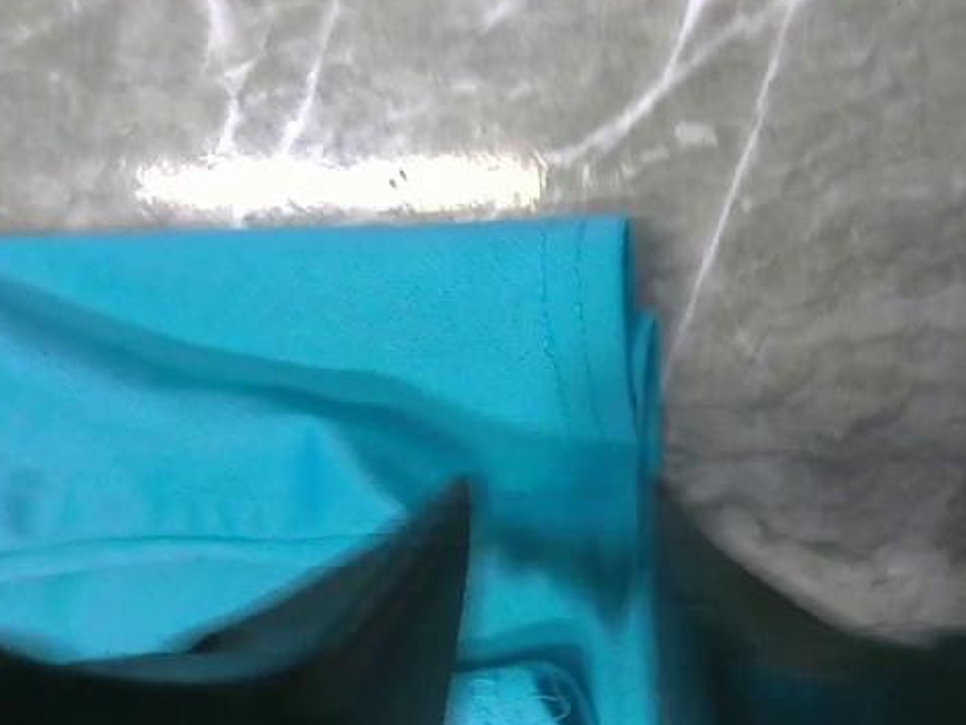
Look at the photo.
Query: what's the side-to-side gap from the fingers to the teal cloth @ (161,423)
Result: left: 9.4 centimeters
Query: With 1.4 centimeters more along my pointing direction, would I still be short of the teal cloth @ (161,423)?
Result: yes
